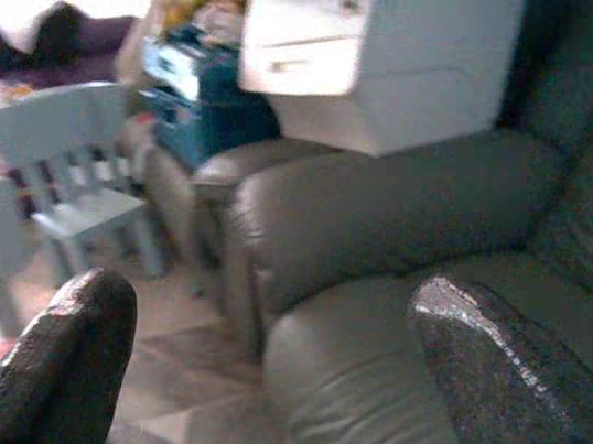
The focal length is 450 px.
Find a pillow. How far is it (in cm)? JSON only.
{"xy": [520, 396], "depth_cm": 6.7}
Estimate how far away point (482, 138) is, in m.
0.865
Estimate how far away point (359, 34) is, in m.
0.666
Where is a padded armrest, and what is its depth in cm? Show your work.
Location: (216, 181)
Edges: (196, 190), (301, 141)
Size in pixels = √((301 - 196)² + (190 - 141)²) = 116 px
Physical size ≈ 24.0 cm
Depth = focal length · physical size / size in pixels = 450 · 24.0 / 116 = 93.1 cm
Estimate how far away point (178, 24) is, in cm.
124.4
